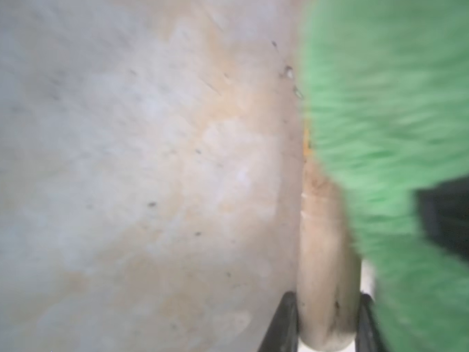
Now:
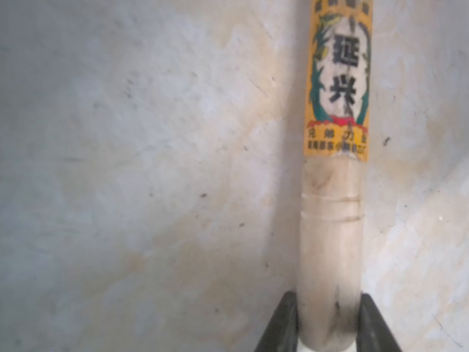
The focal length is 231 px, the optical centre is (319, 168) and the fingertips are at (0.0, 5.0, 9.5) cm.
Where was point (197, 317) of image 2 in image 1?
[151, 334]
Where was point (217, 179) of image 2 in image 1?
[166, 186]
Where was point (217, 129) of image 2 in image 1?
[163, 132]
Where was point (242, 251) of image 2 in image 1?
[200, 261]
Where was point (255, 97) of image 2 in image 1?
[207, 96]
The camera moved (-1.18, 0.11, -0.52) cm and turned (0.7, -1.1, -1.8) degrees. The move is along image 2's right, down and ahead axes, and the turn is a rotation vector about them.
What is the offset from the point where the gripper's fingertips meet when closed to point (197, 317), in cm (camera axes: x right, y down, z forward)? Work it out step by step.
Same point in image 1: (151, 334)
Lens distortion: small
With the camera's turn undone = (151, 334) rotated by (-0.7, 1.1, 1.8) degrees = (151, 331)
Parallax in x = 151 - 197 = -46 px
Pixels from centre = 151 - 319 = -168 px
Depth = (focal length · move right - pixels from centre · move ahead) / parallax = (231 · (-1.18) - (-168) · (-0.52)) / (-46) = (-272.58 - 87.36) / (-46) = -359.94 / (-46) = 7.8 cm
Right of the camera ≈ -4.2 cm
Down from the camera ≈ 4.7 cm
Offset = (right, down, depth) - fingertips = (-4.2, 4.7, 7.8) - (0.0, 5.0, 9.5) = (-4.2, -0.3, -1.7) cm
If I closed now, would that point be between the fingertips? maybe
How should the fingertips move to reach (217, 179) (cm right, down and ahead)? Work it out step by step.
Same point in image 1: (166, 186)
Lens distortion: small
With the camera's turn undone = (166, 186) rotated by (-0.7, 1.1, 1.8) degrees = (172, 184)
Parallax in x = 172 - 217 = -45 px
Pixels from centre = 172 - 319 = -147 px
Depth = (focal length · move right - pixels from centre · move ahead) / parallax = (231 · (-1.18) - (-147) · (-0.52)) / (-45) = (-272.58 - 76.44) / (-45) = -349.02 / (-45) = 7.8 cm
Right of the camera = (x - centre x) · depth / focal length = (217 - 319) · 7.8 / 231 = -3.4 cm
Down from the camera = (y - centre y) · depth / focal length = (179 - 168) · 7.8 / 231 = 0.4 cm
Offset = (right, down, depth) - fingertips = (-3.4, 0.4, 7.8) - (0.0, 5.0, 9.5) = (-3.4, -4.6, -1.7) cm
If I closed now, would that point be between the fingertips? no
